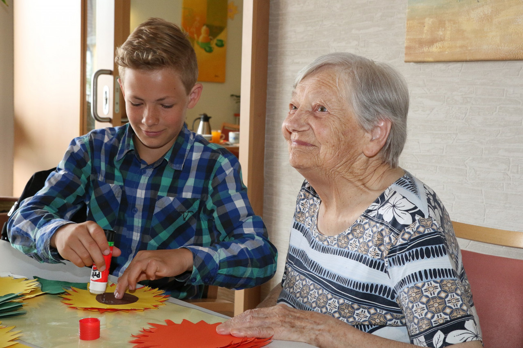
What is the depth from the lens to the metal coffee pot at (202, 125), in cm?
503.1
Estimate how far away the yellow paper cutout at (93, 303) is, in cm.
97.7
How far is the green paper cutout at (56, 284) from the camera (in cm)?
103.7
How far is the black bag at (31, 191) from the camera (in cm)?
146.9
